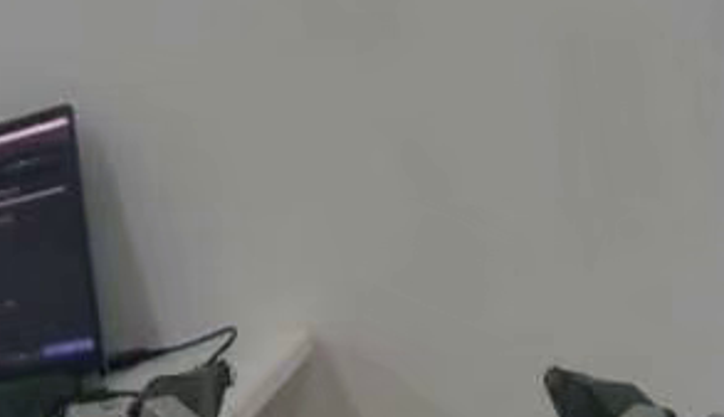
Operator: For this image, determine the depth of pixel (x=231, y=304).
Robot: About 76.9 centimeters
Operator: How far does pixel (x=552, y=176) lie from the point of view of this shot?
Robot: About 66.8 centimeters
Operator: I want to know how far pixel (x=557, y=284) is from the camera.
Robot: About 68.1 centimeters
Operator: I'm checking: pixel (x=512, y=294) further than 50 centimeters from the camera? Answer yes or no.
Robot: Yes
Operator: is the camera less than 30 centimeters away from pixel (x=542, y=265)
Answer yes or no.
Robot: No
